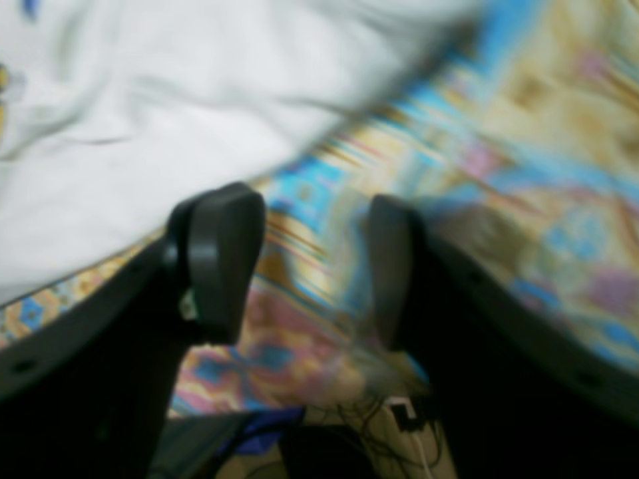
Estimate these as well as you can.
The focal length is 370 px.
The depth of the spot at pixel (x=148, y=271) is 8cm.
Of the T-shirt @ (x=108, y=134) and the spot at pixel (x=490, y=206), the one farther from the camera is the T-shirt @ (x=108, y=134).
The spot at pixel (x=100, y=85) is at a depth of 19cm.
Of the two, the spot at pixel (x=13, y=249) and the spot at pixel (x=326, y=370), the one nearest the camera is the spot at pixel (x=326, y=370).
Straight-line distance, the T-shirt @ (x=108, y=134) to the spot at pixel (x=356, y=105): 13cm.
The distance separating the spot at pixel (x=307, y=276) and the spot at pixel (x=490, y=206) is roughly 7cm.
